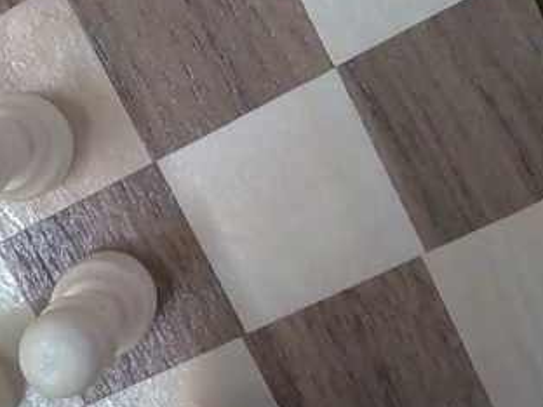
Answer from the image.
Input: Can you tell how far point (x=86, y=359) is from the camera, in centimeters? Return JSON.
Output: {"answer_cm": 8.1}
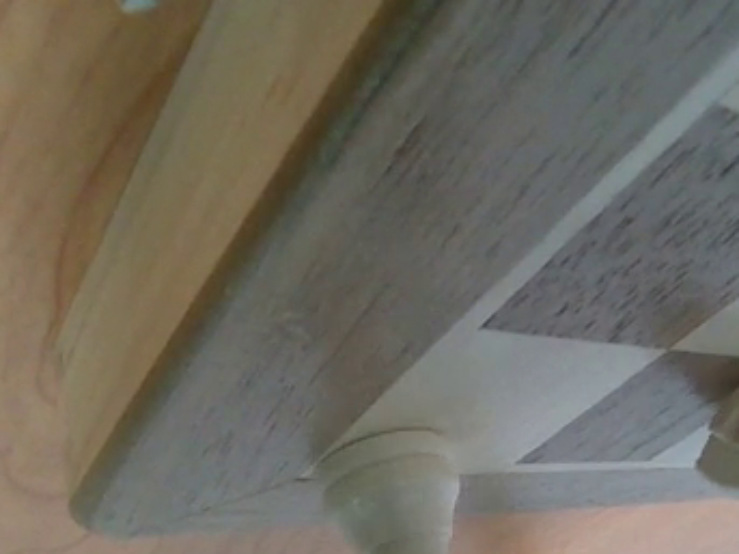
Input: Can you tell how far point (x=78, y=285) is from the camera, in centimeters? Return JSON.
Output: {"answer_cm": 10.2}
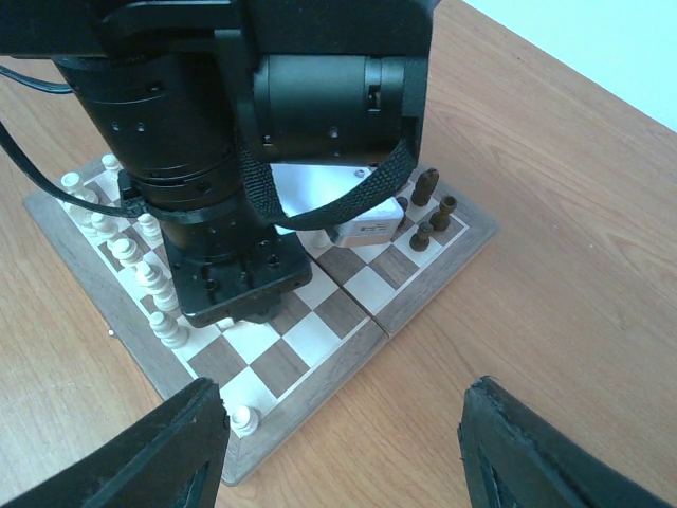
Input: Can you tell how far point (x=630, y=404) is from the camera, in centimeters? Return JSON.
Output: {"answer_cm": 31.3}
